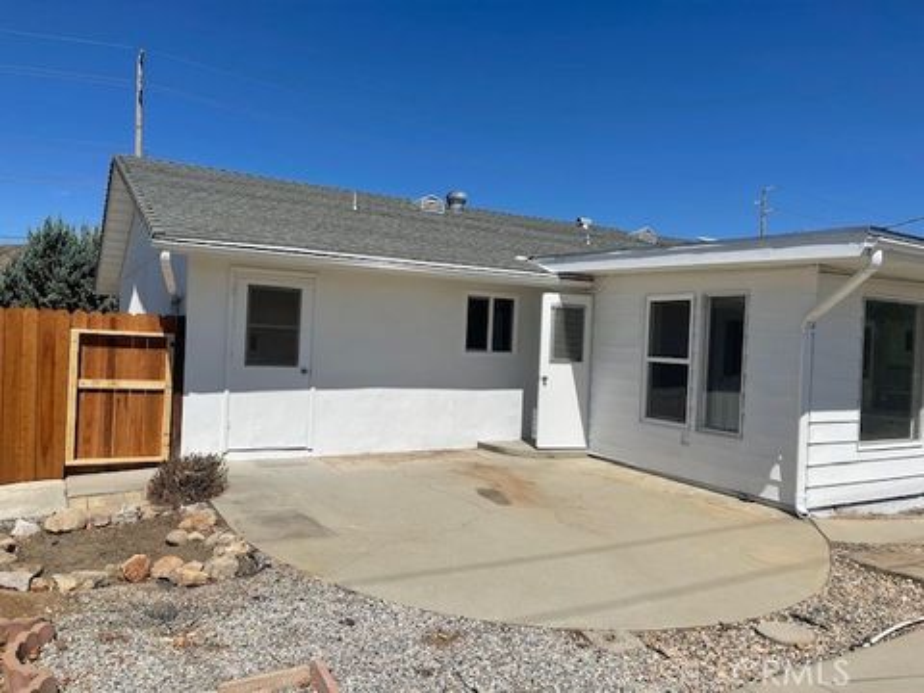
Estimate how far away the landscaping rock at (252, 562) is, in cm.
544.5
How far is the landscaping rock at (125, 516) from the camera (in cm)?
687.9
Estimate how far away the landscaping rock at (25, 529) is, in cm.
638.7
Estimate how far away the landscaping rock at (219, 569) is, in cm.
527.0
